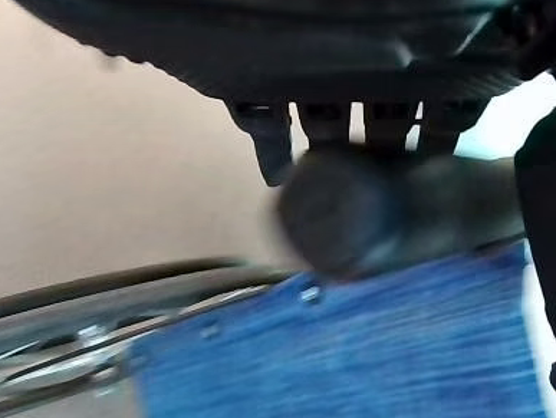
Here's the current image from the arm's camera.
Q: Let me know the depth of the spot at column 257, row 127.
(1) 119 mm (2) 58 mm
A: 1
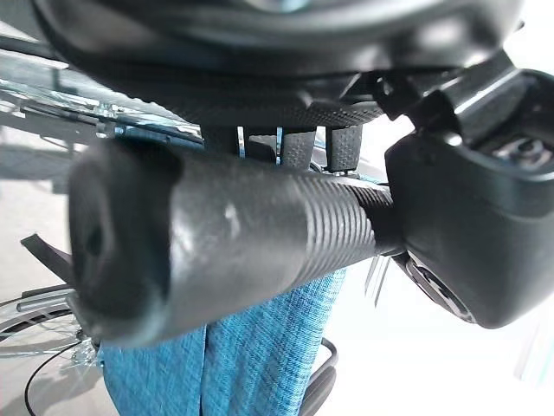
Q: Let me know the depth of the spot at column 468, row 107.
(1) 104 mm (2) 57 mm
A: 2
